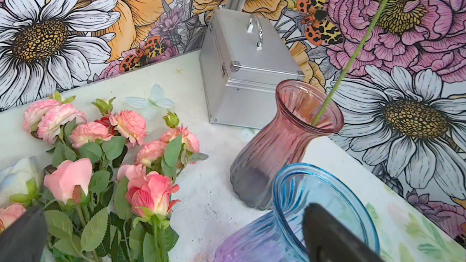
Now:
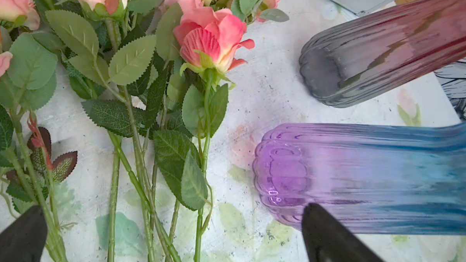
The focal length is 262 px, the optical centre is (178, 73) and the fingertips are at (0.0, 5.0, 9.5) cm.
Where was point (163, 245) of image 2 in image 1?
out of view
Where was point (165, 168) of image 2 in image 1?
out of view
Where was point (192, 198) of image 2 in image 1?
out of view
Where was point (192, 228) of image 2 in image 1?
out of view
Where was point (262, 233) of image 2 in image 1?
out of view
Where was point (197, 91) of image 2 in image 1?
[151, 236]
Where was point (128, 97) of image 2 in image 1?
[97, 259]
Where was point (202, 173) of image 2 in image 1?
out of view
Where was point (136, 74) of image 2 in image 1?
[99, 239]
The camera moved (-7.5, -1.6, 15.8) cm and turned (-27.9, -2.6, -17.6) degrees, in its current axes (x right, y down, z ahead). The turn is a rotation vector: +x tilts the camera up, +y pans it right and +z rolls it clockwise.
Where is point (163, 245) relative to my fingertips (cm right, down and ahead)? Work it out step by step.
Same point in image 1: out of view, so can't triangulate
Depth ≈ 22.5 cm
Right of the camera ≈ -1.2 cm
Down from the camera ≈ 13.9 cm
From the fingertips = (right, down, depth) − fingertips = (-1.2, 13.9, 22.5) − (0.0, 5.0, 9.5) = (-1.2, 8.9, 13.0) cm
Would the fingertips close on that exact spot? no
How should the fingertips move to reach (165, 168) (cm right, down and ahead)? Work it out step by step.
Same point in image 1: out of view, so can't triangulate
Depth ≈ 25.4 cm
Right of the camera ≈ -1.2 cm
Down from the camera ≈ 8.6 cm
From the fingertips = (right, down, depth) − fingertips = (-1.2, 8.6, 25.4) − (0.0, 5.0, 9.5) = (-1.2, 3.6, 15.9) cm
Would the fingertips close on that exact spot? no
